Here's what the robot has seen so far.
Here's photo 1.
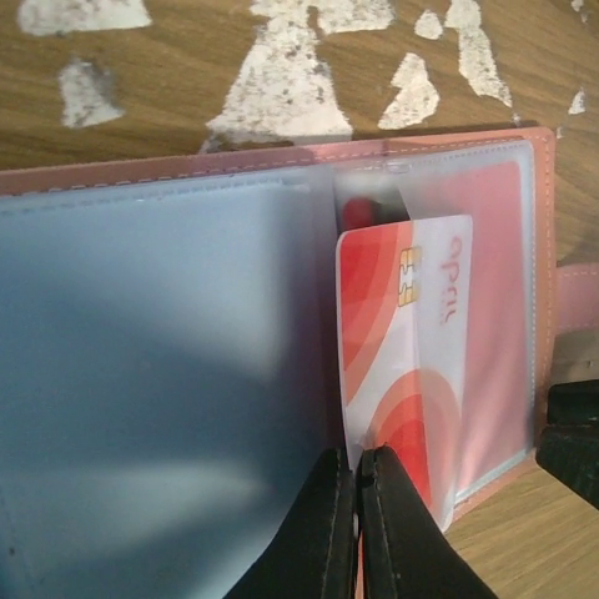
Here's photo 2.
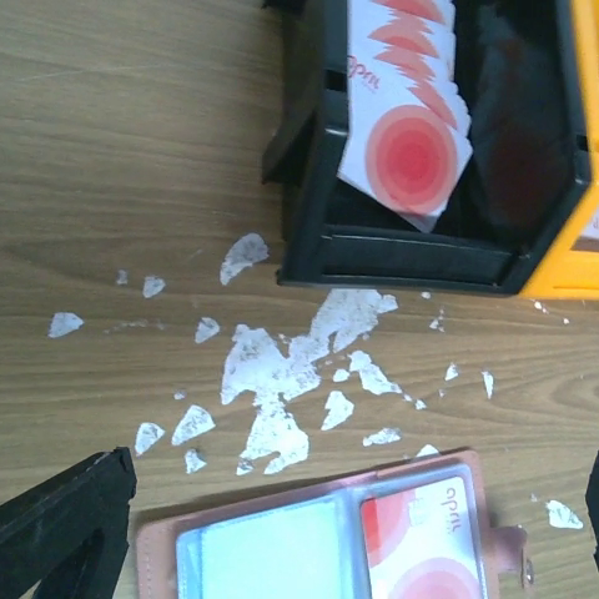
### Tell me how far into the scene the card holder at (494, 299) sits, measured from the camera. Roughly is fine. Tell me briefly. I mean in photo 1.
About 129 mm from the camera.

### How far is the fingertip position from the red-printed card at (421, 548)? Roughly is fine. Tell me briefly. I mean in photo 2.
I estimate 146 mm.

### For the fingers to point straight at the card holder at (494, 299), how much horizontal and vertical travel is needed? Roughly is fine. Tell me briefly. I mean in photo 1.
Move 36 mm right and 17 mm up.

